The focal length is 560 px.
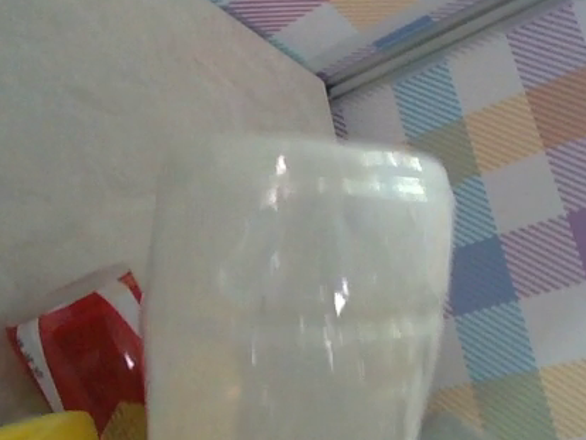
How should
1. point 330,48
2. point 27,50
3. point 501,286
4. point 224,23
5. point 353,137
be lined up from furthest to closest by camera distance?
point 353,137 > point 330,48 > point 501,286 > point 224,23 > point 27,50

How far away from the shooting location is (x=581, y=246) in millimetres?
652

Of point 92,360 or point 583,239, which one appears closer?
point 92,360

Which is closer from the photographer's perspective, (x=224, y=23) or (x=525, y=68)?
(x=224, y=23)

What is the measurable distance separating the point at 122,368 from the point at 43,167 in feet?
0.508

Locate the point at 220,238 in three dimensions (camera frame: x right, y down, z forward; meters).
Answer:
(-0.009, 0.002, 0.073)

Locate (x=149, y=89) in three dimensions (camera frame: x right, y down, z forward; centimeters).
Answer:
(-11.9, -10.9, 47.8)

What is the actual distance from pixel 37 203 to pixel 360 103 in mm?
589

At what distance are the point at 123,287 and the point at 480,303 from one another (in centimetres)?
54.1

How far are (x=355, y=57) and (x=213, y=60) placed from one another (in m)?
0.302

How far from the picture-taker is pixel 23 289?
0.329m

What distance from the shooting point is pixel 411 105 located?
31.81 inches

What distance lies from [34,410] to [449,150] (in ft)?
2.015

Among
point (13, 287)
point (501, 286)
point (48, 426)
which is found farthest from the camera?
point (501, 286)

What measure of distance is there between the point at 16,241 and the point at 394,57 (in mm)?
610

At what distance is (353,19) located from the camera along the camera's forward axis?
0.729 m

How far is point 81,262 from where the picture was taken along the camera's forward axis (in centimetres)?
36.7

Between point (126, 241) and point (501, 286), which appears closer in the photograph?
point (126, 241)

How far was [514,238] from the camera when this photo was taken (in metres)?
0.699

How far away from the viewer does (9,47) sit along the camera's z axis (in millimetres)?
377

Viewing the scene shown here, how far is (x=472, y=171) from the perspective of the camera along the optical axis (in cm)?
74.3

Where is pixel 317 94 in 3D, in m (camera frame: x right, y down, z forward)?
(0.036, -0.174, 0.773)

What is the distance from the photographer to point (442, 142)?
0.773 metres
